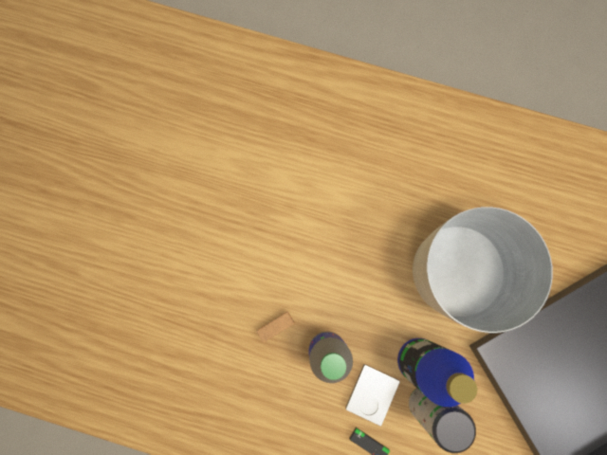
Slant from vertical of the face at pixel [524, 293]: 5 degrees
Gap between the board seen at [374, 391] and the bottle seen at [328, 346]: 30mm
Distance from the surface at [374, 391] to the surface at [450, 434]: 143mm
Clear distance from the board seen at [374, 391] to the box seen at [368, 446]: 18mm
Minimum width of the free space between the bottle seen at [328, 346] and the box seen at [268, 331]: 36mm
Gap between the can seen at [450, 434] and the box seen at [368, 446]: 59mm
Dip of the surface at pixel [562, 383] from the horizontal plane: 0 degrees
